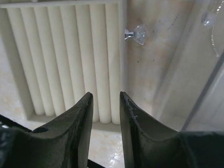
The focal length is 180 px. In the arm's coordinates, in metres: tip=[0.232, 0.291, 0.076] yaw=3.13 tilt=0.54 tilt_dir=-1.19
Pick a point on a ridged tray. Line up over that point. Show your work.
Ridged tray: at (72, 53)
Going straight down, the gripper lands at: (118, 70)
Gap right in the image ≈ -0.057 m
Gap up in the image ≈ 0.014 m
Image right, in the arm's axes = (cos(yaw), sin(yaw)) = (cos(3.13), sin(3.13)) = (-1.000, 0.012)
Image up, in the arm's axes = (-sin(yaw), cos(yaw)) = (-0.012, -1.000)
Move = gap right × image right + gap up × image up = -0.057 × (-1.000, 0.012) + 0.014 × (-0.012, -1.000) = (0.057, -0.015) m
Goal = tip + move = (0.232, 0.291) + (0.057, -0.015) = (0.289, 0.276) m
Length of the move = √(0.057² + (-0.015)²) = 0.059 m
Lined up before moving (within 0.02 m)? 0.059 ≥ 0.02, so no
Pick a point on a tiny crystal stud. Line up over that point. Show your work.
Tiny crystal stud: at (135, 34)
Going straight down, the gripper lands at: (118, 70)
Gap right in the image ≈ 0.017 m
Gap up in the image ≈ 0.041 m
Image right, in the arm's axes = (cos(yaw), sin(yaw)) = (cos(3.13), sin(3.13)) = (-1.000, 0.012)
Image up, in the arm's axes = (-sin(yaw), cos(yaw)) = (-0.012, -1.000)
Move = gap right × image right + gap up × image up = 0.017 × (-1.000, 0.012) + 0.041 × (-0.012, -1.000) = (-0.017, -0.041) m
Goal = tip + move = (0.232, 0.291) + (-0.017, -0.041) = (0.215, 0.250) m
Length of the move = √((-0.017)² + (-0.041)²) = 0.044 m
Lined up before moving (within 0.02 m)? 0.044 ≥ 0.02, so no
